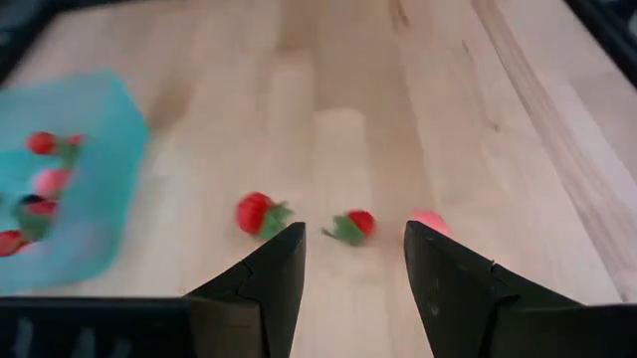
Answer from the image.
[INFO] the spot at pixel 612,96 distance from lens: 27.7 cm
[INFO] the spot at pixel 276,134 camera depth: 31.1 cm
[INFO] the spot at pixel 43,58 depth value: 45.9 cm
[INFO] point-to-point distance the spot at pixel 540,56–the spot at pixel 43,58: 63.7 cm
